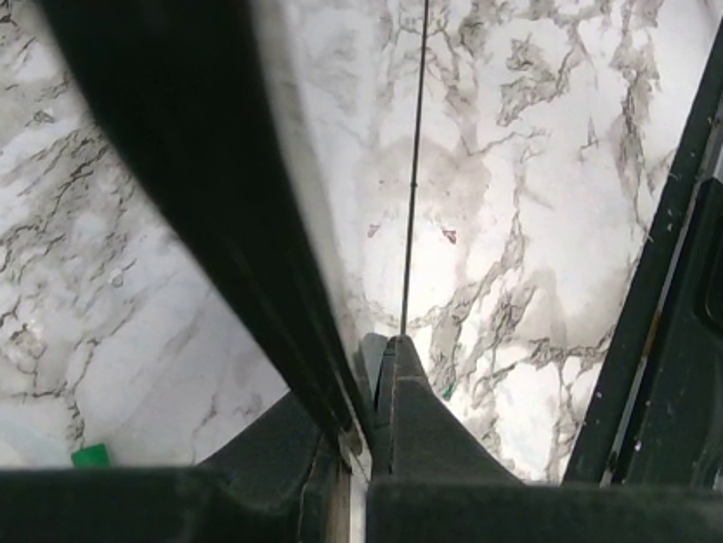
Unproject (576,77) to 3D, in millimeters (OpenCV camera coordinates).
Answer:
(133, -120, 413)

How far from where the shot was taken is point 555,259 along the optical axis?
35.9cm

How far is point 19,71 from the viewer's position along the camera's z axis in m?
0.27

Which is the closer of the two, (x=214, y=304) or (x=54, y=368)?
(x=54, y=368)

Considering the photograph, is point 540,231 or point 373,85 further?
point 540,231

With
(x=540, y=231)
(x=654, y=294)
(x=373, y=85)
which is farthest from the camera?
(x=654, y=294)

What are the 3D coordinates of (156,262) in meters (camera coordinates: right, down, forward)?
(-0.079, -0.003, 0.268)

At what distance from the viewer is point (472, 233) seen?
1.115 feet

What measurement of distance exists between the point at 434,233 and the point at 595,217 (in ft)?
0.37

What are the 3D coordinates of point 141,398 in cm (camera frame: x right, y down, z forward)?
(-8.0, 4.6, 25.1)

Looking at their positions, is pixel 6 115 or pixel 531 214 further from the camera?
pixel 531 214

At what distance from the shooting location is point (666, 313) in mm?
390

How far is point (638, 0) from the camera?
468 mm

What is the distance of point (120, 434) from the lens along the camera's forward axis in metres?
0.24

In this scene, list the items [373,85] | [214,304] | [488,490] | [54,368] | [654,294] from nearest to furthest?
[488,490]
[54,368]
[214,304]
[373,85]
[654,294]

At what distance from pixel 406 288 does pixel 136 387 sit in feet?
0.41

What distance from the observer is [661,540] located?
0.098 ft

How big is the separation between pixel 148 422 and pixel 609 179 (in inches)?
11.45

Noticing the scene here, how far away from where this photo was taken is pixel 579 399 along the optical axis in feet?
1.11

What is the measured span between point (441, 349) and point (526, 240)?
8.4cm

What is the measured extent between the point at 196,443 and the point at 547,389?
171 mm

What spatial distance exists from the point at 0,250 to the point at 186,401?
85mm

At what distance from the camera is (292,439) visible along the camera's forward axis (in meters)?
0.09
